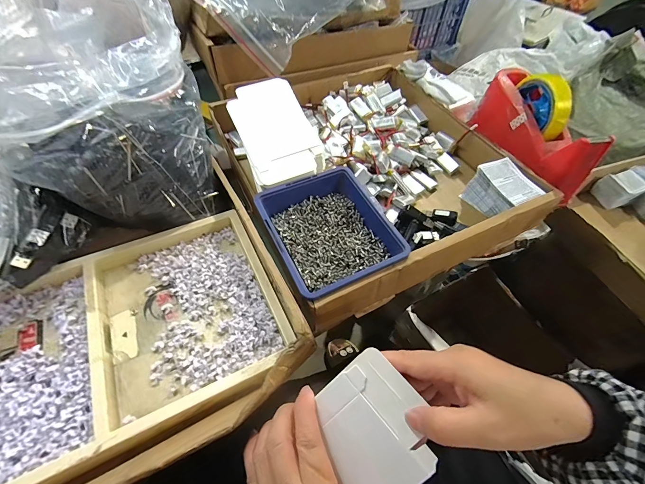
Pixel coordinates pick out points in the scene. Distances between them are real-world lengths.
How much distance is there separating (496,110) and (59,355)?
24.02 inches

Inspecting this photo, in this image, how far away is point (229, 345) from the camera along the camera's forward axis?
0.955ft

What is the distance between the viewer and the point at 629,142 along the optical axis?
0.988 m

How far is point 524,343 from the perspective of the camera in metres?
0.790

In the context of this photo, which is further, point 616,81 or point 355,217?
point 616,81

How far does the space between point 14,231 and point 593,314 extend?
102.5 cm

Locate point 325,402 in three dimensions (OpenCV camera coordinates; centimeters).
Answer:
(0.2, 12.6, 24.2)

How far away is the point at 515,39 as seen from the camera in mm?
1404

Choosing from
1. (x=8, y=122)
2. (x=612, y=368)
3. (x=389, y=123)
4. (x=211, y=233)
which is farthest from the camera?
(x=612, y=368)

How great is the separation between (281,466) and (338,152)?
1.175 ft

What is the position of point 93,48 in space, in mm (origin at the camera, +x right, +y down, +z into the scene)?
(-316, -267, 423)

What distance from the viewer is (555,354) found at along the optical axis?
722mm

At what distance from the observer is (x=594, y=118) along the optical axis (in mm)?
1008

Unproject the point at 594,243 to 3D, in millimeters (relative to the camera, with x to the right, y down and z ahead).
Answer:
(476, 2, 538)

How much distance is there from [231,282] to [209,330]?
0.053 m

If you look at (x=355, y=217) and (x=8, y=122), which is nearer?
(x=8, y=122)

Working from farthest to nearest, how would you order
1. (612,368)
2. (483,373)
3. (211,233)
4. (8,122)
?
(612,368), (211,233), (8,122), (483,373)

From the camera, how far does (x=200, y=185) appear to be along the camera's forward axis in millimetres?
362

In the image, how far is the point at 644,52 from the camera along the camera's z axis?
3.761 feet

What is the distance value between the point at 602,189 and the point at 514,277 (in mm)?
313

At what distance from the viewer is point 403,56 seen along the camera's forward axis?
0.574 meters

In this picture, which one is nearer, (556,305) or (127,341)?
(127,341)

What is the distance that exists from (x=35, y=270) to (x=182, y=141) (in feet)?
0.636
